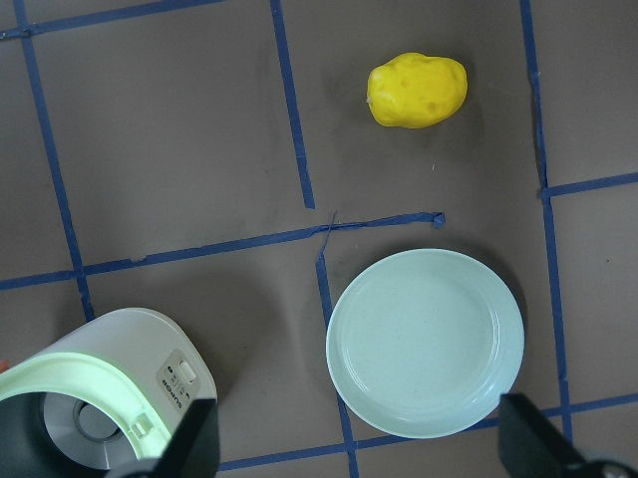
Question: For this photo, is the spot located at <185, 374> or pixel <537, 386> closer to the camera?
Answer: The spot located at <185, 374>.

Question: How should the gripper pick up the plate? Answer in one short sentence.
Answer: Grip it gently by the rim and keep it level while lifting.

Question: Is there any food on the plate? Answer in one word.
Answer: No

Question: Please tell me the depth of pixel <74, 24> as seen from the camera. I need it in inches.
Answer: 17.4 in.

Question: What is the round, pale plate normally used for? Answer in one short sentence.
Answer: It is normally used for holding or serving food.

